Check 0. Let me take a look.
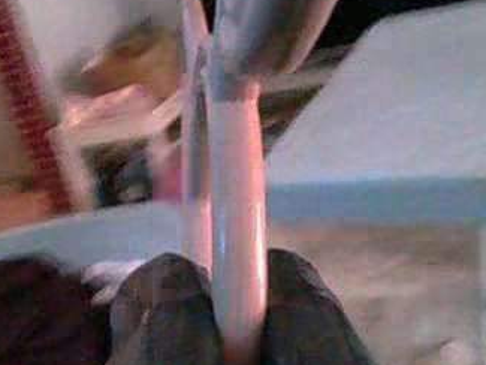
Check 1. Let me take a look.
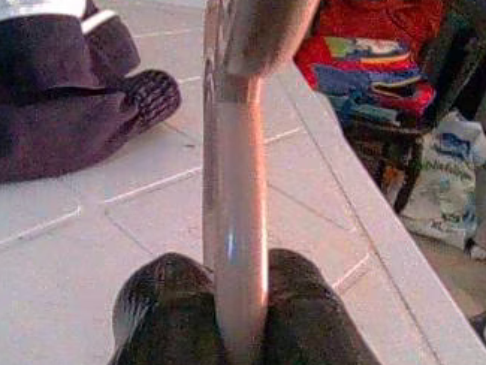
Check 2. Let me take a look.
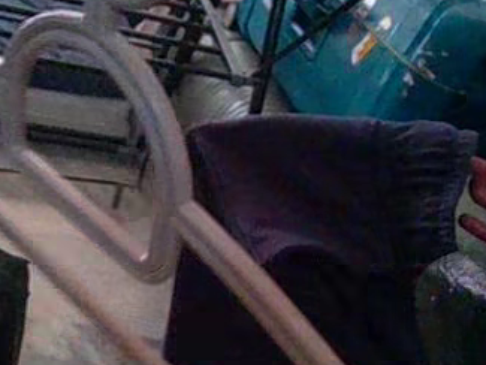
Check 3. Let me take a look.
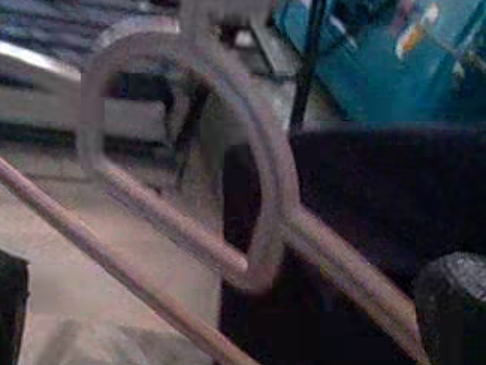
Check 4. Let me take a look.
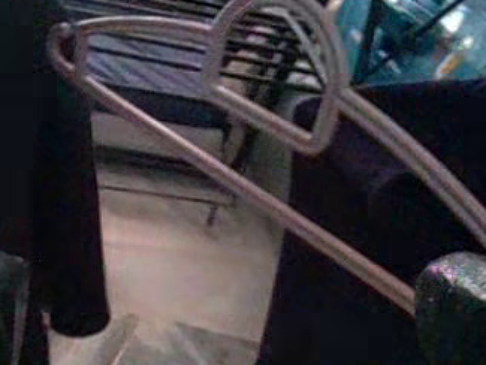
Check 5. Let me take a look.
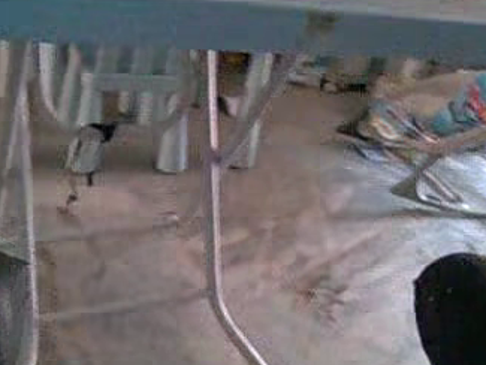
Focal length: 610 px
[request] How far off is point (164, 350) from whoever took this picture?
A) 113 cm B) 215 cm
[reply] A)
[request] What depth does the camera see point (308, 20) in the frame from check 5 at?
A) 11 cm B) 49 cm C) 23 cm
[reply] B)
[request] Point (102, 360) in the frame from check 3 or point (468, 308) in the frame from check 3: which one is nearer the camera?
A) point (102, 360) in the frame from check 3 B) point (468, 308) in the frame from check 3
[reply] B)
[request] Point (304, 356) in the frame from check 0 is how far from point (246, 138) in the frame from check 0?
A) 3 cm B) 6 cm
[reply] A)
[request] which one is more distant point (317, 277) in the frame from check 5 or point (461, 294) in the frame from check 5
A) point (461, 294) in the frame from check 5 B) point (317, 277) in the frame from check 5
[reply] B)
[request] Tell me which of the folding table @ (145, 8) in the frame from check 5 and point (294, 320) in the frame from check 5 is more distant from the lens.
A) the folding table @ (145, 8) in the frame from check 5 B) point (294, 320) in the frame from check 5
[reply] B)
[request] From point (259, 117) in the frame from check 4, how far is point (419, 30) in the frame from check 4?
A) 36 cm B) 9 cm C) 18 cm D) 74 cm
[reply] D)
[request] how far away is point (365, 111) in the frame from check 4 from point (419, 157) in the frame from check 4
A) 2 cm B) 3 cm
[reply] B)
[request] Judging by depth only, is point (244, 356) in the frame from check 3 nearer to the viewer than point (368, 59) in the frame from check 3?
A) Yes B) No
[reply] A)
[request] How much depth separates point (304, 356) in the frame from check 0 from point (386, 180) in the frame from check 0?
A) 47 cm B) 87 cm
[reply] A)
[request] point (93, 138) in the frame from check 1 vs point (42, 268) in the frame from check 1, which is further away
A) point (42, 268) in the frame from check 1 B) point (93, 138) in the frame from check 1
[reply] B)
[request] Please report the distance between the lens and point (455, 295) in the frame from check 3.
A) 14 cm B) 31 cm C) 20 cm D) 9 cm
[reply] D)
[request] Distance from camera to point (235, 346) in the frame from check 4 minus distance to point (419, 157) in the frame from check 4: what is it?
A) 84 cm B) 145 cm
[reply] A)
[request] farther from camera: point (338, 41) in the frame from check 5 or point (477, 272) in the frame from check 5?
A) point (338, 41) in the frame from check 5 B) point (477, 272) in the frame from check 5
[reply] A)
